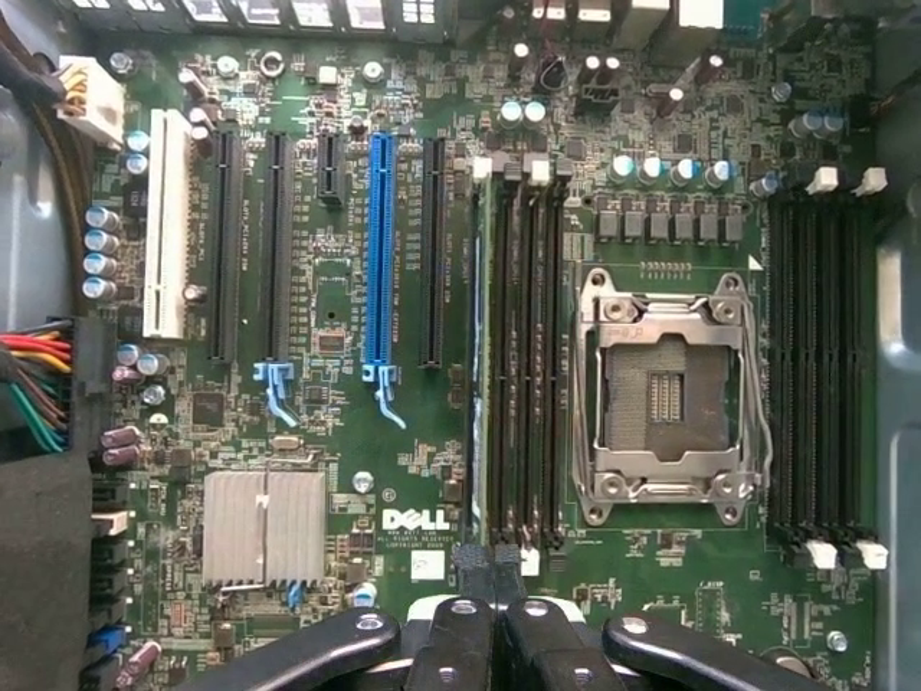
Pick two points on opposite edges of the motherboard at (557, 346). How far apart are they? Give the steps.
True size ≈ 30.6 cm
Endpoints: (118, 346), (871, 346)
Size in the image = 871 - 118 = 753 px
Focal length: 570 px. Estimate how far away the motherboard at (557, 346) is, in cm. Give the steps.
Distance from the camera = focal length × true size / size in the image = 570 × 30.6 / 753 = 23.2 cm
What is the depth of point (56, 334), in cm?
19.7
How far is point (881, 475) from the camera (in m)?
0.23
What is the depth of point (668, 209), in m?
0.23
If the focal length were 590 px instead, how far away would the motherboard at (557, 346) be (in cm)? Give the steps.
Distance from the camera = focal length × true size / size in the image = 590 × 30.6 / 753 = 24.0 cm
